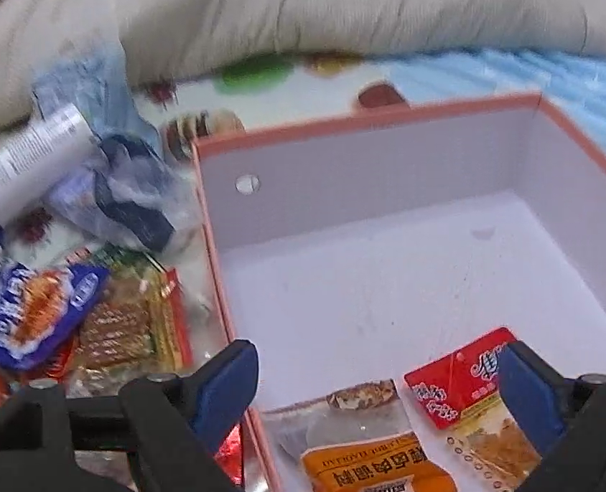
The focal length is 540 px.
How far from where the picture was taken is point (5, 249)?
45.4 cm

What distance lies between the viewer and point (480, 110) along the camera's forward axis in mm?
430

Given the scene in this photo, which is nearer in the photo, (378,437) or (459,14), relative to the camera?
(378,437)

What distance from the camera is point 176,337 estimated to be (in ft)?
1.22

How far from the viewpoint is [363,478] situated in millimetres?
290

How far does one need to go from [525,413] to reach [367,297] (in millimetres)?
313

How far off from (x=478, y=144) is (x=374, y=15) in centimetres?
28.5

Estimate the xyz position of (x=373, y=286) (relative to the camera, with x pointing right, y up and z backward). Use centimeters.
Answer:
(5.7, -3.3, -43.6)

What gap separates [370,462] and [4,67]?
1.872 feet

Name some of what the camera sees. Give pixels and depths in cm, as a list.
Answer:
- blue packet (29,307): 38.8 cm
- white spray can (0,192): 43.0 cm
- orange snack packet (373,468): 29.5 cm
- red packet (467,386): 36.4 cm

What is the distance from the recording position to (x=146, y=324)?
1.255 feet

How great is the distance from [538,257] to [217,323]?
0.29 m

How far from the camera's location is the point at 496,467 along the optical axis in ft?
1.05

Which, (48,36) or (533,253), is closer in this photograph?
(533,253)

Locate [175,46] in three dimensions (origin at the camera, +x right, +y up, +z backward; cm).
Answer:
(-15.9, 23.8, -60.7)

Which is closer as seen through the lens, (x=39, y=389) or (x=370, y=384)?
(x=39, y=389)

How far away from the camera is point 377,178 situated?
1.477 feet

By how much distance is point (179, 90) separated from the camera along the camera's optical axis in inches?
25.06
